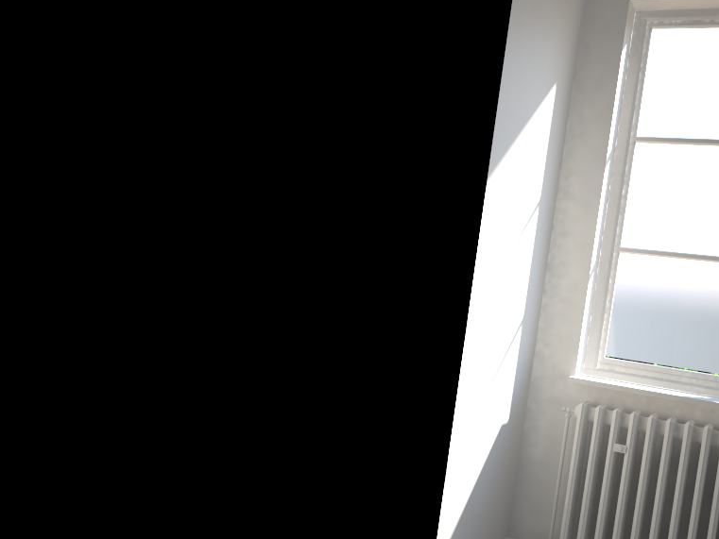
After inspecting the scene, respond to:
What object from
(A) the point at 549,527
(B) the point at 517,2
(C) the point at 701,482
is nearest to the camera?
(B) the point at 517,2

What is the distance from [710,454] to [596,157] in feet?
4.06

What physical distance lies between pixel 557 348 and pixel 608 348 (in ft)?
0.83

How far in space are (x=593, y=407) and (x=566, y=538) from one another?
1.74 ft

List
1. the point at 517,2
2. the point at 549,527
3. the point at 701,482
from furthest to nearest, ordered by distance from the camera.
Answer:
the point at 549,527 → the point at 701,482 → the point at 517,2

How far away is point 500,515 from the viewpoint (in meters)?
3.36

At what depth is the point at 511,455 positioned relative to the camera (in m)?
3.40

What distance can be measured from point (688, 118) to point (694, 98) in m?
0.08

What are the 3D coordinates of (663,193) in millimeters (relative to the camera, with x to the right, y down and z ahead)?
(1251, -313, 3534)

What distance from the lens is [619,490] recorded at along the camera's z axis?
334 cm

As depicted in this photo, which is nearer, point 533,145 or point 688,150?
point 533,145

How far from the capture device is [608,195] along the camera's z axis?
3594 mm

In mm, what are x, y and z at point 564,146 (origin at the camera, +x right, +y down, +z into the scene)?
(845, -506, 3533)

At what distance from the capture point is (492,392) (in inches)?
120

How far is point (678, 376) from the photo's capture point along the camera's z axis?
3.44m

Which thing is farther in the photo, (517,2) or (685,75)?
(685,75)

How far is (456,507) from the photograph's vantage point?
9.30 ft

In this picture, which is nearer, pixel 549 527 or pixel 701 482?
pixel 701 482

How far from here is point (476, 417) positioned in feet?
9.56

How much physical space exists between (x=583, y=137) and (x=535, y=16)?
72 centimetres

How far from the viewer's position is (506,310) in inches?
121

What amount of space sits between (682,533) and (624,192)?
138 centimetres

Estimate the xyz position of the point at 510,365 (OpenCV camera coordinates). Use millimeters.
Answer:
(576, 369, 3221)
